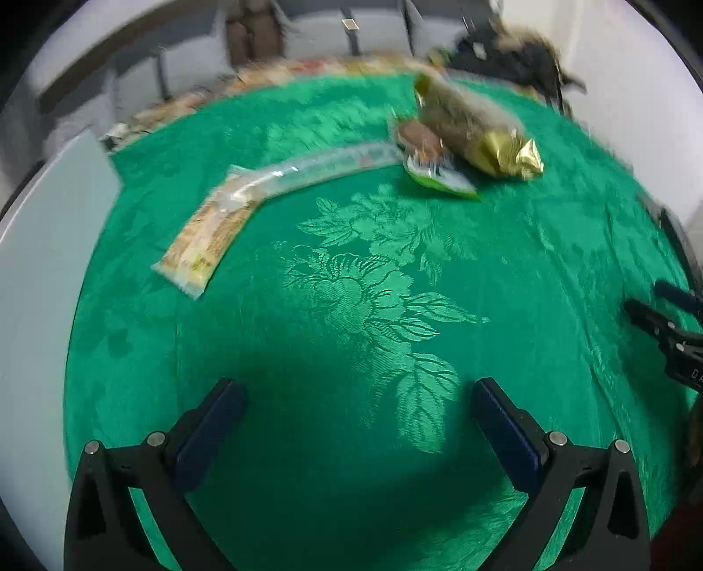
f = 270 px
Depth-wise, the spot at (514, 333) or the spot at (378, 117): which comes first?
spot at (514, 333)
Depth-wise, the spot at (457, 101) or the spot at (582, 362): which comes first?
spot at (582, 362)
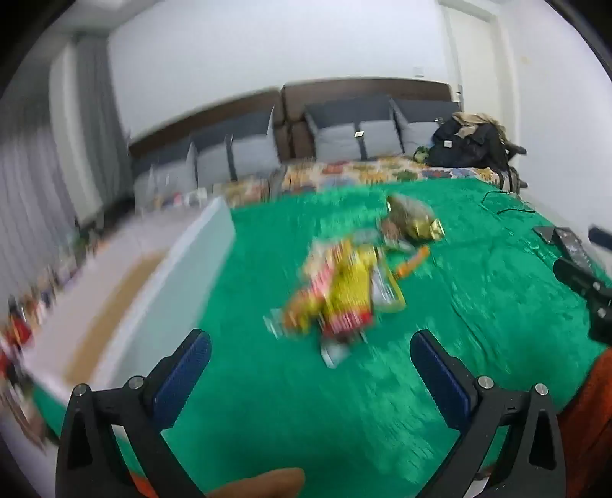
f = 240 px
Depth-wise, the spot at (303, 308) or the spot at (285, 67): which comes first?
spot at (303, 308)
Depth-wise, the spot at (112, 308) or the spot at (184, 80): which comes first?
spot at (112, 308)
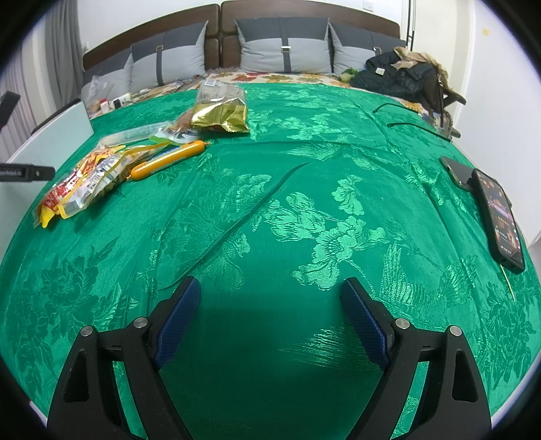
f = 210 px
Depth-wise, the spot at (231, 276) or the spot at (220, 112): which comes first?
spot at (231, 276)
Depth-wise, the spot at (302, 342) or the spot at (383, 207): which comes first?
spot at (302, 342)
